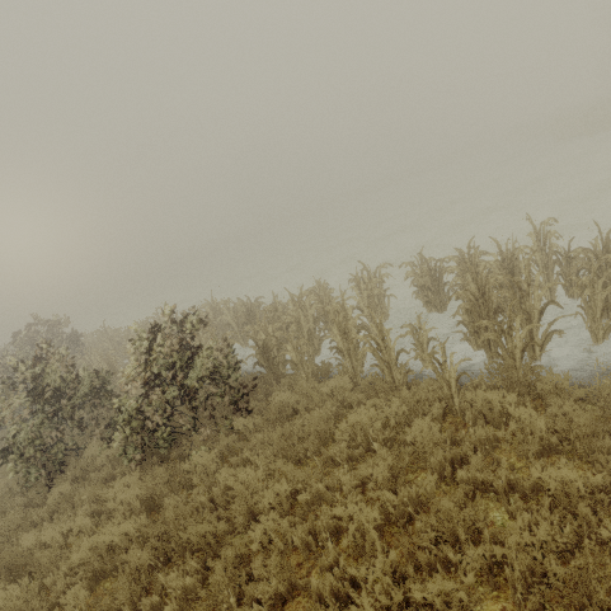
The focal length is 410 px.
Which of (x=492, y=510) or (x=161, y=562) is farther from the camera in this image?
(x=161, y=562)

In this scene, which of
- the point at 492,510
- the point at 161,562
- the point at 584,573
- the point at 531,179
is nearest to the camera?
the point at 584,573

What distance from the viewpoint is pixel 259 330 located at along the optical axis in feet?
32.7

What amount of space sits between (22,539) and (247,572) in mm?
4563

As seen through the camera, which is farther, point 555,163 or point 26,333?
point 555,163

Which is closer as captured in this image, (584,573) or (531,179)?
(584,573)

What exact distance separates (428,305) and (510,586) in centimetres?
796

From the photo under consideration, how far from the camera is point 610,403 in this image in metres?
5.30

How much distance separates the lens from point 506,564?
383cm

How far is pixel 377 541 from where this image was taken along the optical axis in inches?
157

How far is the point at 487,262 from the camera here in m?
8.76

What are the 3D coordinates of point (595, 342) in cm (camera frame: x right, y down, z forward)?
(479, 65, 714)

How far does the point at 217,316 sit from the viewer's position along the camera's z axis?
15.1 meters

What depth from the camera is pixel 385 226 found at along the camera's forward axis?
30298 millimetres

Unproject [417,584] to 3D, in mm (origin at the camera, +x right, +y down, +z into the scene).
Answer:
(993, 2497, 3489)

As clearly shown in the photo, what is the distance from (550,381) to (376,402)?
248 cm

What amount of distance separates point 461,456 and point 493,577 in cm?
166

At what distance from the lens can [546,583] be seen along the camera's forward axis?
11.7 ft

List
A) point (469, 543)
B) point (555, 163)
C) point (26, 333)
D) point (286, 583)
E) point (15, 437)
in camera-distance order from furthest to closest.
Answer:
point (555, 163) > point (26, 333) > point (15, 437) > point (286, 583) > point (469, 543)

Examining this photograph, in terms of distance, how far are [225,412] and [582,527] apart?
6.47m

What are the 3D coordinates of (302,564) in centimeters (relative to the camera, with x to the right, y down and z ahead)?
(-3, 313, 463)
